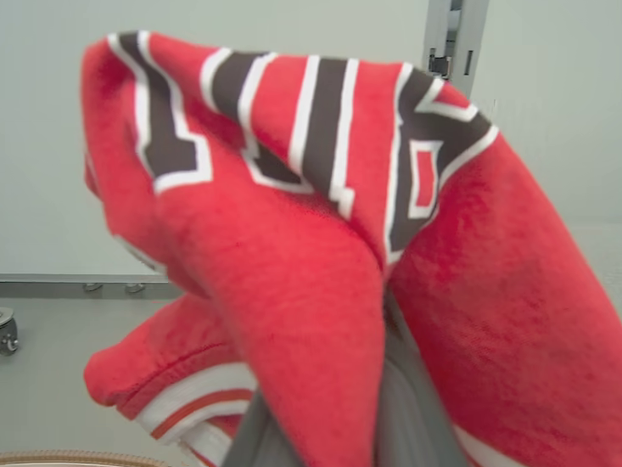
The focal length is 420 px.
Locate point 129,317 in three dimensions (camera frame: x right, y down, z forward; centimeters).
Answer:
(-36.5, 16.9, 85.1)

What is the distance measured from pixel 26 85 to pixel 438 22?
0.63 meters

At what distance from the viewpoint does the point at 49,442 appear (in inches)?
24.52

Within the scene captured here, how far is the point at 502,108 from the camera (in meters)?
0.66

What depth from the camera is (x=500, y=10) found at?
1.919 feet

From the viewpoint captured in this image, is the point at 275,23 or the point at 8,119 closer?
the point at 275,23

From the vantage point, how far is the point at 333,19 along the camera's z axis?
59.9 centimetres

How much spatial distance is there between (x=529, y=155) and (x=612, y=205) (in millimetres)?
205

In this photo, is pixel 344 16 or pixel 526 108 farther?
pixel 526 108

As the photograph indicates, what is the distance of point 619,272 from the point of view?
366 mm

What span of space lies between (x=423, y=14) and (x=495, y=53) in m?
0.13

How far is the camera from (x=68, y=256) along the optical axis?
2.713ft

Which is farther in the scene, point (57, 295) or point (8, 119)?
point (57, 295)

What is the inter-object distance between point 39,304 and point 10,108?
421 millimetres

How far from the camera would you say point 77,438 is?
628mm

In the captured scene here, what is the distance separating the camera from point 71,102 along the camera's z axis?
2.160 feet

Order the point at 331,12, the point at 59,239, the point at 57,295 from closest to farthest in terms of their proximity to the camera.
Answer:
the point at 331,12
the point at 59,239
the point at 57,295

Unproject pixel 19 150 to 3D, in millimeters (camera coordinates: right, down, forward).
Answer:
(-489, -139, 715)

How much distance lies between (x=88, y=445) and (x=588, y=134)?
3.047 feet

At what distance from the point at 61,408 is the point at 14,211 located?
367 mm

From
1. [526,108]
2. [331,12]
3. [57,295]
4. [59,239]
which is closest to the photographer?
[331,12]

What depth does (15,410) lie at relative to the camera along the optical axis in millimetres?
670

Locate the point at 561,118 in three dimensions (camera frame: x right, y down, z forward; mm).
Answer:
(410, -188, 660)
